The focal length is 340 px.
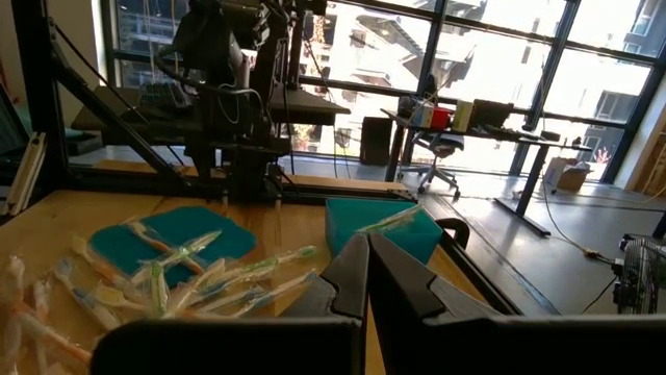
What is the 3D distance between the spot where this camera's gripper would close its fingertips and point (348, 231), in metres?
0.416

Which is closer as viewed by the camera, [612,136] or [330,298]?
[330,298]

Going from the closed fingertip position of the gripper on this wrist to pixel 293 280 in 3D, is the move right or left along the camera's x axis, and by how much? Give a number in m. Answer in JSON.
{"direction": "left", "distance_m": 0.073}

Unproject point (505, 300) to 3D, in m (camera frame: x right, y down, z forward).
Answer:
(0.244, 0.167, 0.494)

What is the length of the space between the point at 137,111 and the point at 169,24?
2.872m

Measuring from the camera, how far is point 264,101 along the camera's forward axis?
65.2 centimetres

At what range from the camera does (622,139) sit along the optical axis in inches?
169.31

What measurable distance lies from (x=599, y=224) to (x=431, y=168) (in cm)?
167.2

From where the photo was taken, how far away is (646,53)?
390.4 cm

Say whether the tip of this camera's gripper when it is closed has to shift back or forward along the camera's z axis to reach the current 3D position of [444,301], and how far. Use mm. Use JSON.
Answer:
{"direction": "back", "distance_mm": 46}

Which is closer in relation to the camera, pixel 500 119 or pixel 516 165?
pixel 500 119

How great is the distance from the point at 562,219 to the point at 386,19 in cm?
257.9

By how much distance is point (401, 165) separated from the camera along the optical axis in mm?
3675

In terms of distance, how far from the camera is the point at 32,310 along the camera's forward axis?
34.4cm

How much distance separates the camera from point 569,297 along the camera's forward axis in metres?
2.016

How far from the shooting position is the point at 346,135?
364.4 cm

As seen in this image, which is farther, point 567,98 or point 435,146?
point 567,98

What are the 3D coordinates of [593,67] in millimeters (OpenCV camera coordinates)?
(2948, -1387, 3877)

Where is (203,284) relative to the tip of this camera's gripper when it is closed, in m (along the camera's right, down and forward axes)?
(-0.179, 0.103, 0.306)

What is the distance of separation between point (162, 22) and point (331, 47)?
1612 mm

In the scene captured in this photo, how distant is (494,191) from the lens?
3.638 m

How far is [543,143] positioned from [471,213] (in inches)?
33.64

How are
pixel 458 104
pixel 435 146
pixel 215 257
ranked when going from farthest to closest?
pixel 435 146 → pixel 458 104 → pixel 215 257

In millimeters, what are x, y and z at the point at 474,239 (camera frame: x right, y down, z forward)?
(1034, 402, 2591)

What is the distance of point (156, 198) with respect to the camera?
25.73 inches

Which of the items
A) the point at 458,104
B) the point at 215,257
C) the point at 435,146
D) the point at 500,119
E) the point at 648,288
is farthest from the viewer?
the point at 435,146

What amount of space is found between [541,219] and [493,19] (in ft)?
6.868
